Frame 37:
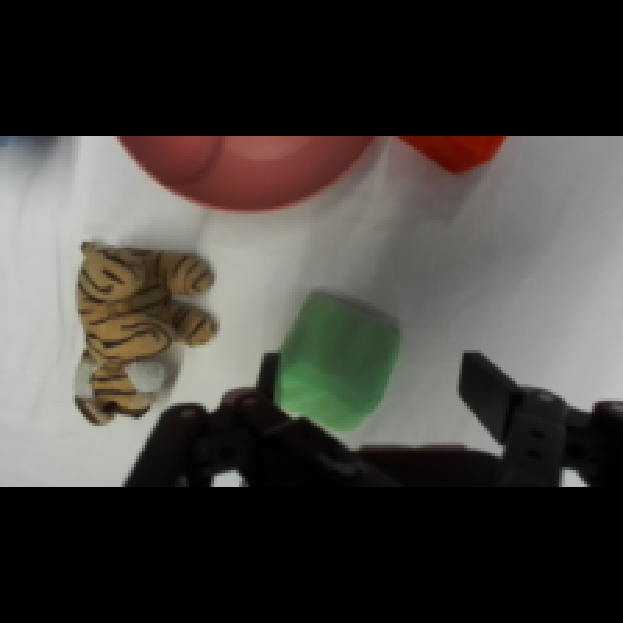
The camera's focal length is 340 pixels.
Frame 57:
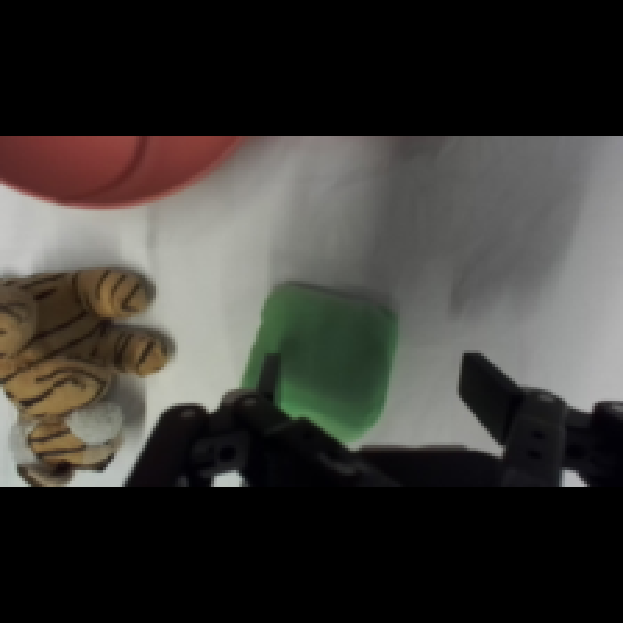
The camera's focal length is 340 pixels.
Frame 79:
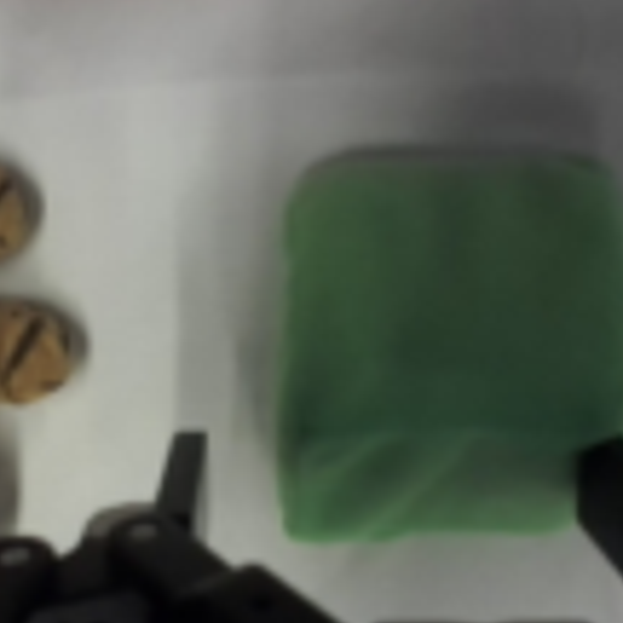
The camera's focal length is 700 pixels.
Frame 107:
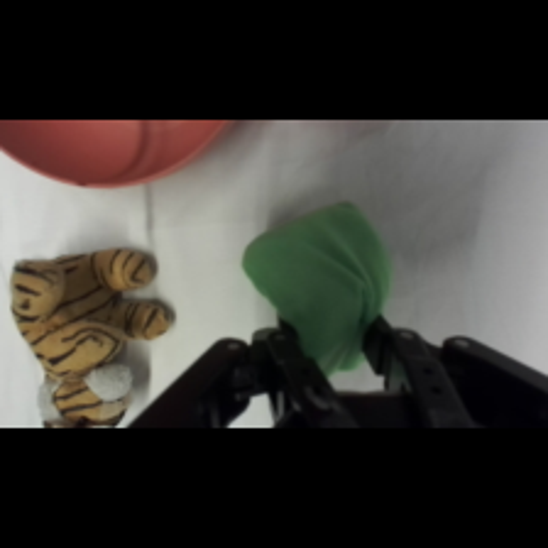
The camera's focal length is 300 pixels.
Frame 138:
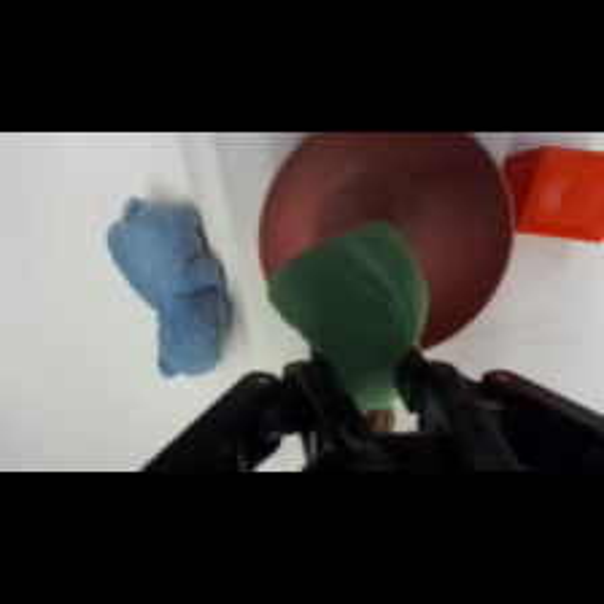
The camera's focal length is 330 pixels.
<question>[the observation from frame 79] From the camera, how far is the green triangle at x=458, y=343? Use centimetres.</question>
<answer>The green triangle at x=458, y=343 sits 14.0 cm from the camera.</answer>
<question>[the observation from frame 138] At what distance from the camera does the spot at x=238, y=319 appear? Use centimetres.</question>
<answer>The camera is separated from the spot at x=238, y=319 by 32.7 cm.</answer>
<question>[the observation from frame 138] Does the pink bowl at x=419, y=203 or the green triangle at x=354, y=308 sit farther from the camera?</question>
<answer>Between the pink bowl at x=419, y=203 and the green triangle at x=354, y=308, the more distant from the lens is the pink bowl.</answer>
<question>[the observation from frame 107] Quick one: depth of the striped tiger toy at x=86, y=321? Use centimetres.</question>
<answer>The estimated depth of the striped tiger toy at x=86, y=321 from the camera is 18.2 cm.</answer>
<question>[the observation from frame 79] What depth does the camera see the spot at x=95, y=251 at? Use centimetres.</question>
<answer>The spot at x=95, y=251 appears at a camera distance of 19.0 cm.</answer>
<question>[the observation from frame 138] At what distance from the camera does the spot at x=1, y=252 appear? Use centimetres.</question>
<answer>The estimated depth of the spot at x=1, y=252 from the camera is 34.0 cm.</answer>
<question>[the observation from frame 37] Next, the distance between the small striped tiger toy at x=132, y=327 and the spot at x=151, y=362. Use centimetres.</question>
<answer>Between the small striped tiger toy at x=132, y=327 and the spot at x=151, y=362, the distance is 4.1 cm.</answer>
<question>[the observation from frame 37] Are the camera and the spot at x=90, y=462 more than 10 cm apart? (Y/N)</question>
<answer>Y</answer>
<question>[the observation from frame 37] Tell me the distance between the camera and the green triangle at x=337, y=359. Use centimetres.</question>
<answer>From where the picture was taken, the green triangle at x=337, y=359 is about 22.6 cm away.</answer>
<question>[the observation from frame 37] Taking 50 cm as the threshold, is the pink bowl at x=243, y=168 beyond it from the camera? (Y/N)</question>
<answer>N</answer>
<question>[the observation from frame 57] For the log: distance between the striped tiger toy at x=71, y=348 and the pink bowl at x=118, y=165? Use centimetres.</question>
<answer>The straight-line distance between the striped tiger toy at x=71, y=348 and the pink bowl at x=118, y=165 is 10.5 cm.</answer>
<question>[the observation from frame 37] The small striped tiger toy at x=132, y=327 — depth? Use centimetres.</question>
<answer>The distance from the camera to the small striped tiger toy at x=132, y=327 is 21.9 cm.</answer>
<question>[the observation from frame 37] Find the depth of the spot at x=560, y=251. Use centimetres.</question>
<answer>The camera depth at the spot at x=560, y=251 is 24.1 cm.</answer>
